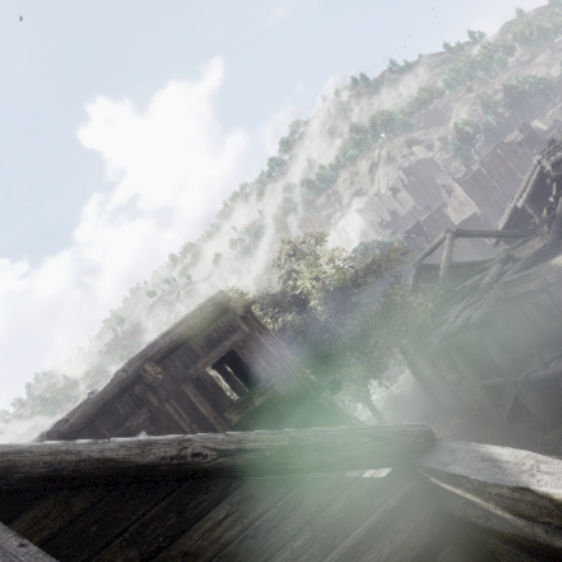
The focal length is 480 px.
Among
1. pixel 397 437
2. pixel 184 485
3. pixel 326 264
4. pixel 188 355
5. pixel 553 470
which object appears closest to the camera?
pixel 553 470

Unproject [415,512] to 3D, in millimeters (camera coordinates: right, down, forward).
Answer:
(1400, 2440, 4984)

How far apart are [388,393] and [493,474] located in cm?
4936

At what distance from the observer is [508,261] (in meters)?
28.5

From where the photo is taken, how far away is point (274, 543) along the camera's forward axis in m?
4.50

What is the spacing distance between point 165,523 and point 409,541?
2.48m

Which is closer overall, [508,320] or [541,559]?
[541,559]

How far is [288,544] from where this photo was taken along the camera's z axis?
4.52 metres

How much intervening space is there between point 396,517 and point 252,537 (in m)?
1.55

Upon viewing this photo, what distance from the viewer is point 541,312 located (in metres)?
20.5

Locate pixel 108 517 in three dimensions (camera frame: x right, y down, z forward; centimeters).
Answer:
(-161, 220, 425)

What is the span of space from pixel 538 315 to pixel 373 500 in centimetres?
1837

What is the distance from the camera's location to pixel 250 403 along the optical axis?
31.2 ft

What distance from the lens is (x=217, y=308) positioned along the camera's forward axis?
32.6 ft

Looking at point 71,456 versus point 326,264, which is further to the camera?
point 326,264

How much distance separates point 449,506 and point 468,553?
0.81 metres

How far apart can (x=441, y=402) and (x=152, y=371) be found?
24040mm

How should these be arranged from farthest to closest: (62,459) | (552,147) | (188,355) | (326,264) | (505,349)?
1. (552,147)
2. (505,349)
3. (326,264)
4. (188,355)
5. (62,459)

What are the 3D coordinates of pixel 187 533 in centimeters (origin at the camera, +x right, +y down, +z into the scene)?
(-89, 239, 435)

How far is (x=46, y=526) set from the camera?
4111mm

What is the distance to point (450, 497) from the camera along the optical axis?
15.6ft

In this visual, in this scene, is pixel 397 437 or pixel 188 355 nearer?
pixel 397 437

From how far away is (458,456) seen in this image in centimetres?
453
